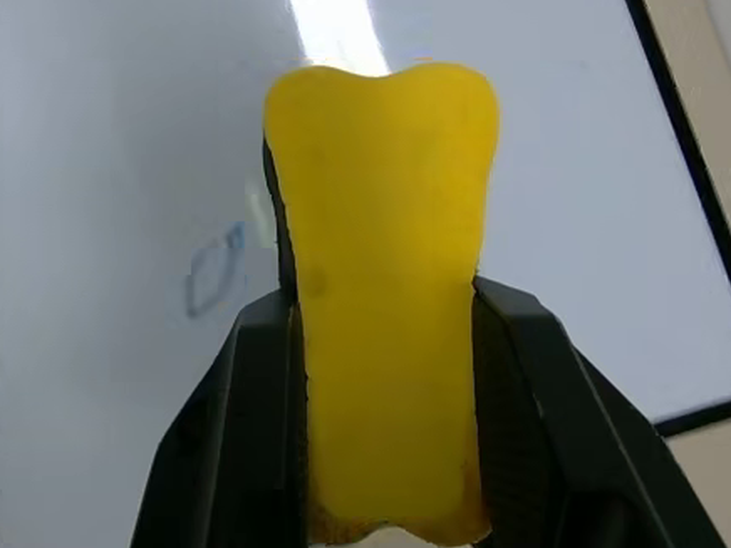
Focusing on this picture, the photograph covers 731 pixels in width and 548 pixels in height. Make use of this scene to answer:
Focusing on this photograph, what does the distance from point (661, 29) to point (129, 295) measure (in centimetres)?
18.2

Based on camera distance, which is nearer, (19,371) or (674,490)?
(674,490)

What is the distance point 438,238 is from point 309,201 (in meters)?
0.019

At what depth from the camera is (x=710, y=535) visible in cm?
6.5

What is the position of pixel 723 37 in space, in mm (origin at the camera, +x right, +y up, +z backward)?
(114, 76, -215)

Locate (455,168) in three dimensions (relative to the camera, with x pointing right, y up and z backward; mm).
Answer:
(13, 15, -97)

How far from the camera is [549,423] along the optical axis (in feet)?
0.223

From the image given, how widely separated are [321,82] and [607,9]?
149 millimetres

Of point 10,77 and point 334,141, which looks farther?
point 10,77

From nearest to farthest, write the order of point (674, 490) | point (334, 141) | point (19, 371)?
1. point (674, 490)
2. point (334, 141)
3. point (19, 371)

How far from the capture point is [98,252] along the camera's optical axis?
181mm

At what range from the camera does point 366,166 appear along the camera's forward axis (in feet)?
0.305

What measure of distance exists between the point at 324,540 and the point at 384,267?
0.036 meters

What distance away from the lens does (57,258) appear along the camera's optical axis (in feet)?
0.590

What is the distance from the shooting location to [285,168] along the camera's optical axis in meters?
0.094

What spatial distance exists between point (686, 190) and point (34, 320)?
0.195m

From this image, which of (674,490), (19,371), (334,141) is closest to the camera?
(674,490)

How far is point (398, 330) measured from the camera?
0.287ft

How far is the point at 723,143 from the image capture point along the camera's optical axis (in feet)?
0.694

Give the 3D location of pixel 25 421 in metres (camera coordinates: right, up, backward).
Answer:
(-0.092, -0.040, -0.174)

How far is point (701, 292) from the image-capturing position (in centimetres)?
20.4

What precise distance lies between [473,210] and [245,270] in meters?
0.101

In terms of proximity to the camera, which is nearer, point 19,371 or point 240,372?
point 240,372
